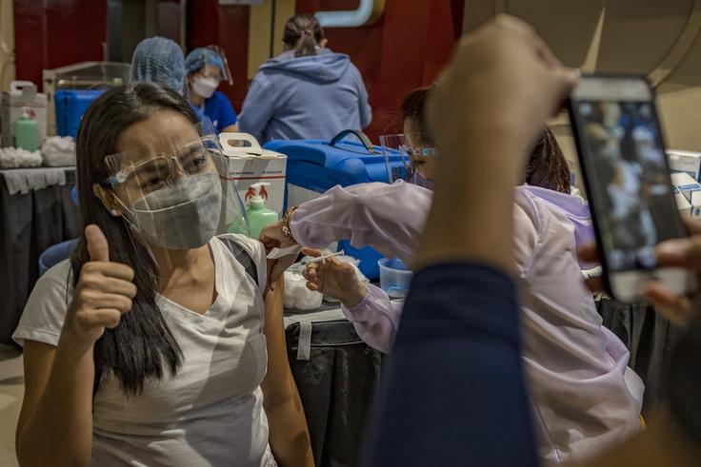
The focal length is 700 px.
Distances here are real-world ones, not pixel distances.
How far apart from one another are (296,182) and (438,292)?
74.5 inches

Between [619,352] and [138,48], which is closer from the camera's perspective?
[619,352]

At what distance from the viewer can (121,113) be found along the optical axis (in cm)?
128

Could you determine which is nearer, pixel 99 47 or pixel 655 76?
pixel 655 76

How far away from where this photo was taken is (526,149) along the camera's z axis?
1.64ft

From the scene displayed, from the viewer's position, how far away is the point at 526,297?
1272 mm

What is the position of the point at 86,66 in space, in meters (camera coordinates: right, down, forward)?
(-2.23, -1.41, 5.93)

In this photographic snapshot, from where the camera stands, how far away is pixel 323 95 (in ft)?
13.3

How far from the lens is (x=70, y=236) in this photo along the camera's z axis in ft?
12.0

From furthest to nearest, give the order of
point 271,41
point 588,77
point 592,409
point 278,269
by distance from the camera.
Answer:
1. point 271,41
2. point 278,269
3. point 592,409
4. point 588,77

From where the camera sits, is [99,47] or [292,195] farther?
[99,47]

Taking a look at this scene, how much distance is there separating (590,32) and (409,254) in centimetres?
416

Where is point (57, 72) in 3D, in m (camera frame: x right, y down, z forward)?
(-2.06, -1.13, 4.95)

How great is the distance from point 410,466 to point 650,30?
4.79 metres

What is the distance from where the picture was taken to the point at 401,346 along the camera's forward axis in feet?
1.51

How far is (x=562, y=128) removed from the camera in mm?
4871

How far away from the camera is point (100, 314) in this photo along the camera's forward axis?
0.97 meters

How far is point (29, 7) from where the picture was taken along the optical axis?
704 centimetres

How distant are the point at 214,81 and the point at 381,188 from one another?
138 inches

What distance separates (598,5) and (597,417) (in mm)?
4240

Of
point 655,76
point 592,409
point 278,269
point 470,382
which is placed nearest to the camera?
point 470,382

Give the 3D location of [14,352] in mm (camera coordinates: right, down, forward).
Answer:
(-1738, 616, 3643)

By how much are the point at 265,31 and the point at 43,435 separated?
640 cm
